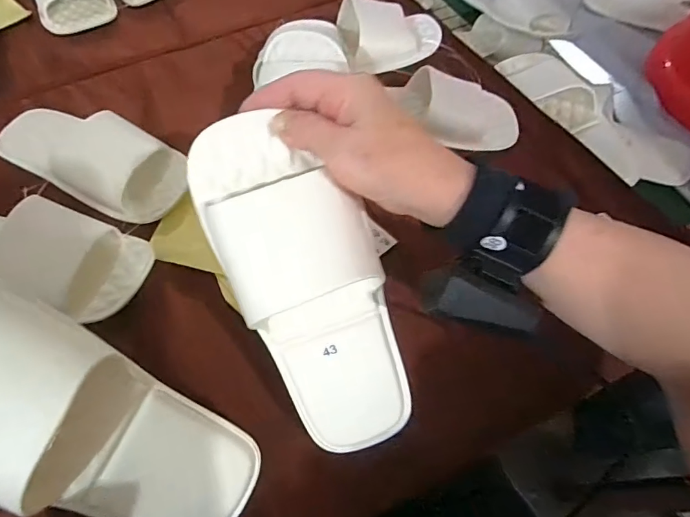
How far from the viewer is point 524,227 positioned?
262 millimetres

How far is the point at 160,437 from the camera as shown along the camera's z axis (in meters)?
0.276

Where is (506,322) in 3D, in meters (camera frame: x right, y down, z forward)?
(0.096, 0.040, 0.279)

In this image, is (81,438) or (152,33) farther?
(152,33)

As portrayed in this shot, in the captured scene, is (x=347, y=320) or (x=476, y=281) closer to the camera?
(x=476, y=281)

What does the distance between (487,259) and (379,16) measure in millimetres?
433

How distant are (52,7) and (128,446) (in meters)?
0.654

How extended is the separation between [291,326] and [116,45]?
0.547 metres

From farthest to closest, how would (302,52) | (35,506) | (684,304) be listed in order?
(302,52) → (684,304) → (35,506)

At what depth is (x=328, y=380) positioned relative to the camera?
0.323m

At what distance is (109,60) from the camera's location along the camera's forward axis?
23.47 inches

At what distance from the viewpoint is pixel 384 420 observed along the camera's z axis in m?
0.334

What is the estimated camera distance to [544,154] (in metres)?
0.507

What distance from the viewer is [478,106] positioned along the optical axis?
0.520m

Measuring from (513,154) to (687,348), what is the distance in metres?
0.288

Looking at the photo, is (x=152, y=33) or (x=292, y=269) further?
(x=152, y=33)

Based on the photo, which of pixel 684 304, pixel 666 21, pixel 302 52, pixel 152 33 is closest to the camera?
pixel 684 304

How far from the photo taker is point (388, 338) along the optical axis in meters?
0.329

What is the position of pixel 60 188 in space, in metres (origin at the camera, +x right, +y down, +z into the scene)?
(-0.307, -0.075, 0.457)

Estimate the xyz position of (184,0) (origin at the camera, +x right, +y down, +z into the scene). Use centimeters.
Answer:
(-24.4, -38.6, 66.8)

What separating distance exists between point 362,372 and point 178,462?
13.9cm

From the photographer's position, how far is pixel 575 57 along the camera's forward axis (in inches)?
28.95

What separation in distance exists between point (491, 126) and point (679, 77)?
1.324ft
